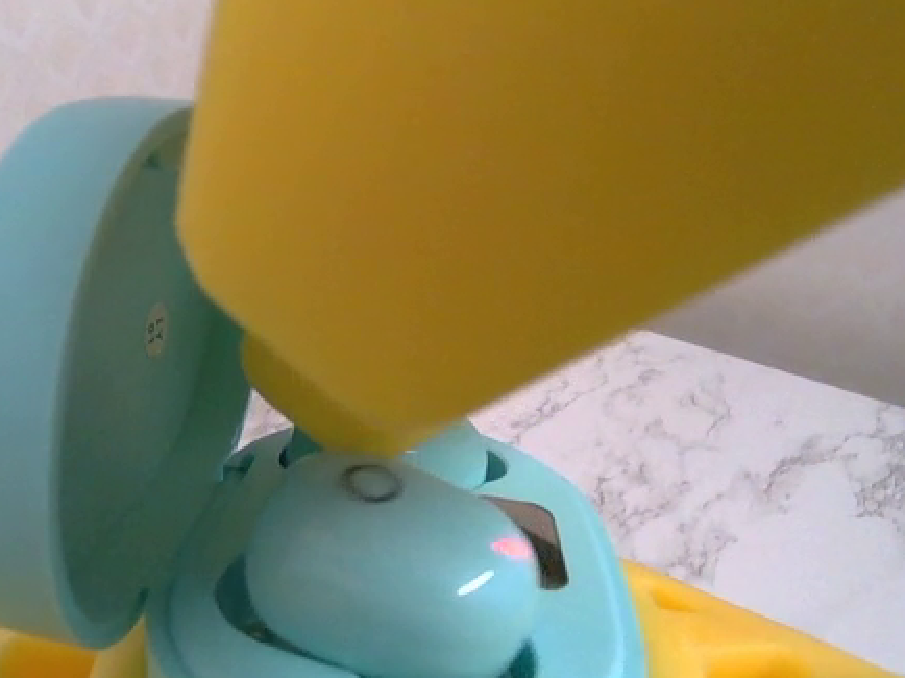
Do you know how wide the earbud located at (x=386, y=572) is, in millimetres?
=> My estimate is 21 millimetres.
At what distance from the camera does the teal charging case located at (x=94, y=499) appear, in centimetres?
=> Close to 6.6 centimetres.
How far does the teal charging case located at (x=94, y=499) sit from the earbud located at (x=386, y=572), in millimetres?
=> Roughly 26 millimetres in a straight line.
